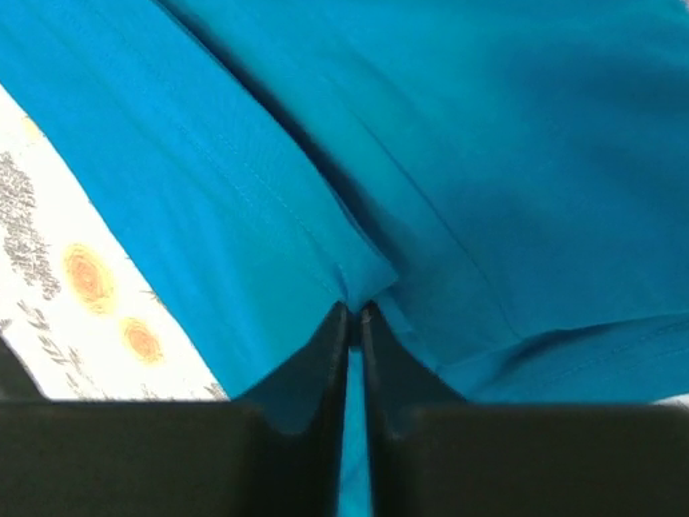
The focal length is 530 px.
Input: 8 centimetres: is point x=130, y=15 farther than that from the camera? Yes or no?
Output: yes
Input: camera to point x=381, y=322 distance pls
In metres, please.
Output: roughly 0.125 metres
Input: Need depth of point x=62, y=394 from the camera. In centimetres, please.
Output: roughly 32.3 centimetres
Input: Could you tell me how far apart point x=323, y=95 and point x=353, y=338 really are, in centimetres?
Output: roughly 8.4 centimetres
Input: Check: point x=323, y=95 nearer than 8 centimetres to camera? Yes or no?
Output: no
